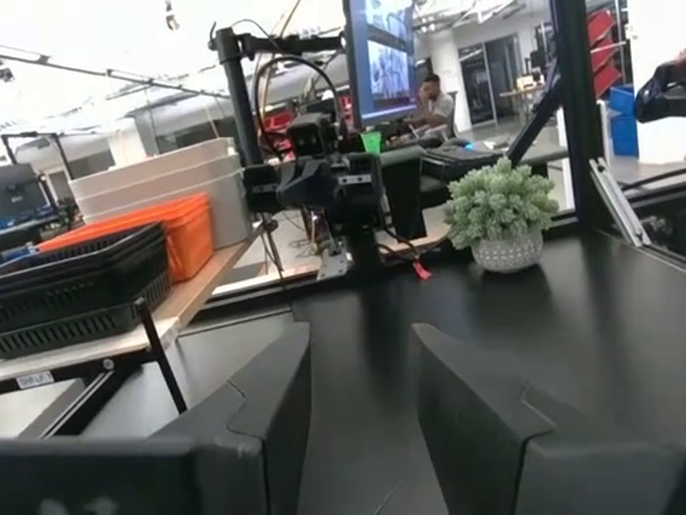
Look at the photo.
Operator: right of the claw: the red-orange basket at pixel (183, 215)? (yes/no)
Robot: No.
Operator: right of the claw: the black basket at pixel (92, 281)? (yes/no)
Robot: No.
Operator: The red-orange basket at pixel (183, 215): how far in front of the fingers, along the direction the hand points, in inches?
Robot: 14.0 inches.
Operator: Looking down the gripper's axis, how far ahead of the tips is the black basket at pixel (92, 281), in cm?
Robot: 21.2 centimetres.
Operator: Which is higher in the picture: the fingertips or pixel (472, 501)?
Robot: The fingertips.
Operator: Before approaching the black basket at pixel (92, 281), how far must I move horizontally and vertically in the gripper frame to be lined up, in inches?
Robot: 6.9 inches left, 2.8 inches down.
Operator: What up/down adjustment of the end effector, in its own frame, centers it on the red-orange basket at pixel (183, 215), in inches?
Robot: 2.3 inches down.
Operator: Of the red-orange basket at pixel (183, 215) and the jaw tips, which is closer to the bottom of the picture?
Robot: The jaw tips.
